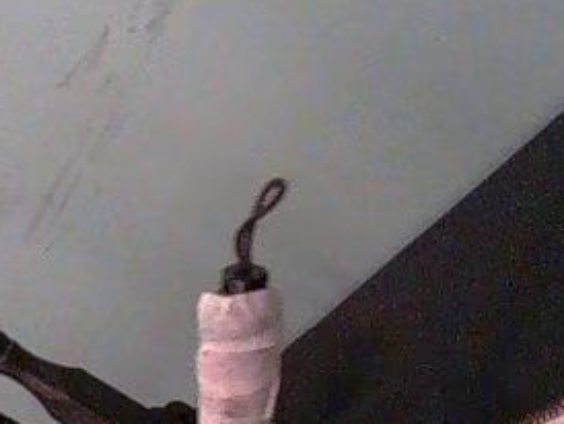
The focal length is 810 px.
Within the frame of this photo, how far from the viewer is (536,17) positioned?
358 millimetres

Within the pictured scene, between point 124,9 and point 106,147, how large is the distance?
7.2cm

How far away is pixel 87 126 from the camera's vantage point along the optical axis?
397 millimetres

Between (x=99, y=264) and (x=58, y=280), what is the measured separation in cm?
3.0

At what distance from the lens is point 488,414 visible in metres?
0.294

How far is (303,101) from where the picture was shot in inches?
15.16

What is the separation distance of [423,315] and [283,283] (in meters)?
0.099

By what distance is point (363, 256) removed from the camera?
431mm

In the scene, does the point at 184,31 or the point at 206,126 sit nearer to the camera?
the point at 184,31

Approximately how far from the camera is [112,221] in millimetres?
429

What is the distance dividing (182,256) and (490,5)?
0.636 feet

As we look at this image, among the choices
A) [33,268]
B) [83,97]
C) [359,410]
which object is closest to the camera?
[359,410]

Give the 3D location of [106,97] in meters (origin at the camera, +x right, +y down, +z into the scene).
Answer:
(-0.084, -0.054, 0.388)

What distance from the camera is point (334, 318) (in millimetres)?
437

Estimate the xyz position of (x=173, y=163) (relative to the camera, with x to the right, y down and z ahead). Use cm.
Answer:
(-5.4, -2.4, 40.7)

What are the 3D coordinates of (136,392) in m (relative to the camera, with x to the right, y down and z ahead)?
(-0.092, 0.115, 0.502)

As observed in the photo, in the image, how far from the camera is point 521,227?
34.6 centimetres

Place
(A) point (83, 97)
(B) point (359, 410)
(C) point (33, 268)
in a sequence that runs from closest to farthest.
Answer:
(B) point (359, 410)
(A) point (83, 97)
(C) point (33, 268)

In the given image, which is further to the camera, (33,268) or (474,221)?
(33,268)

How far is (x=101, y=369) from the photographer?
19.44 inches

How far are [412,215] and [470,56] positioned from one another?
3.29 inches

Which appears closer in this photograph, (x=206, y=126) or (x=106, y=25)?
(x=106, y=25)

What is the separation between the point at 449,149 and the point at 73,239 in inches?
7.89
